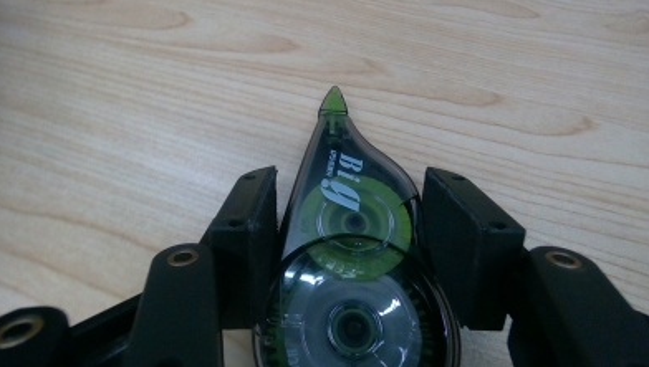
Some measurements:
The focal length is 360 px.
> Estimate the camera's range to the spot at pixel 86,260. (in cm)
I'd say 10.3 centimeters.
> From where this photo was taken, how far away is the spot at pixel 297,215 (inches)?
Depth: 3.4 inches.
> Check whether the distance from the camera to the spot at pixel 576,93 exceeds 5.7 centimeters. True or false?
true
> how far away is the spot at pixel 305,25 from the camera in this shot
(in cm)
Roughly 15.6 centimeters.
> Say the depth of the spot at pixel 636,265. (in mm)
The spot at pixel 636,265 sits about 110 millimeters away.
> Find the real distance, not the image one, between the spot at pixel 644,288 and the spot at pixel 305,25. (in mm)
Around 150 millimeters.
